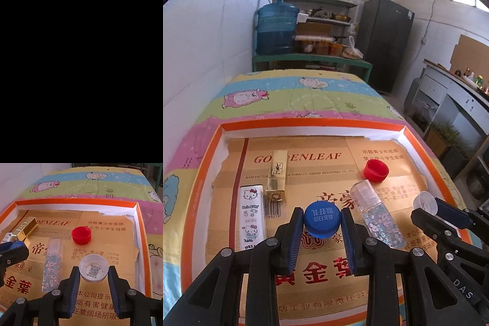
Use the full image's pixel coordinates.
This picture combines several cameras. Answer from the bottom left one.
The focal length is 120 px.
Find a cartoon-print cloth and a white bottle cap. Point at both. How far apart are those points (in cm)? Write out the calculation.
Cartoon-print cloth: pixel (95, 184), depth: about 36.3 cm
White bottle cap: pixel (93, 270), depth: about 11.9 cm
Gap across the image: about 21.1 cm
Depth gap = 36.3 - 11.9 = 24.4 cm
Straight-line distance = sqrt(gap across the image^2 + depth gap^2) = sqrt(21.1^2 + 24.4^2) = 32.3 cm
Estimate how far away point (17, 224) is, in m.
0.232
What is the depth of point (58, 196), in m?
0.314
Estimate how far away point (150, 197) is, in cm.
30.1
